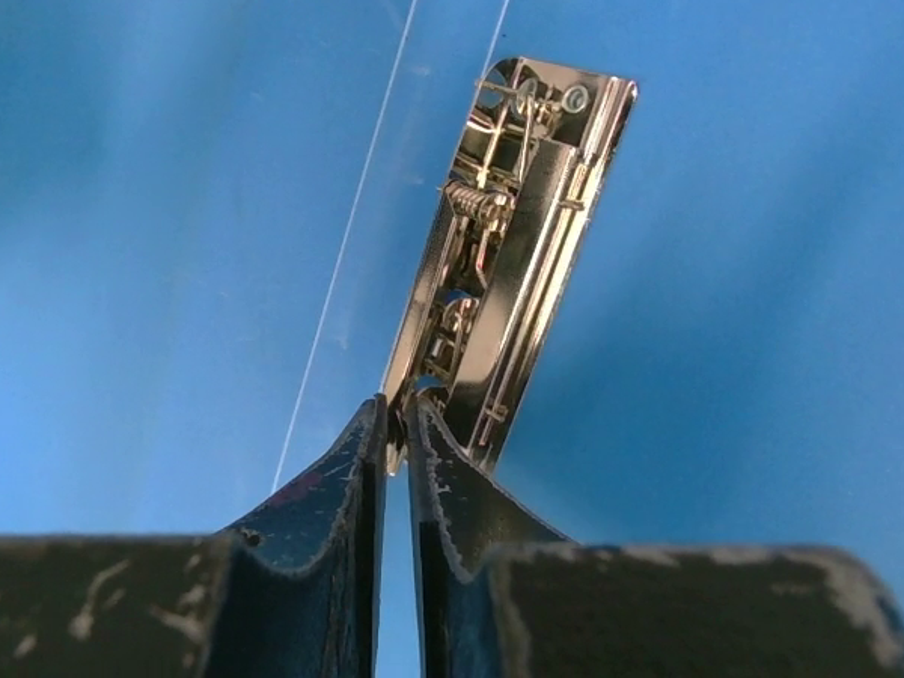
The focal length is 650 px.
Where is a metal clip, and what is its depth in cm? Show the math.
Position in the image: (549, 109)
Edge pixels: (432, 228), (567, 278)
Span in pixels = √((567 − 432)² + (278 − 228)²) = 144 px
Physical span ≈ 3.1 cm
Distance from the camera = focal length × physical span / span in pixels = 650 × 3.1 / 144 = 14.0 cm
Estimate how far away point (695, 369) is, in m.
0.150
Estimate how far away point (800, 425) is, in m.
0.149
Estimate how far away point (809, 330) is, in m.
0.144
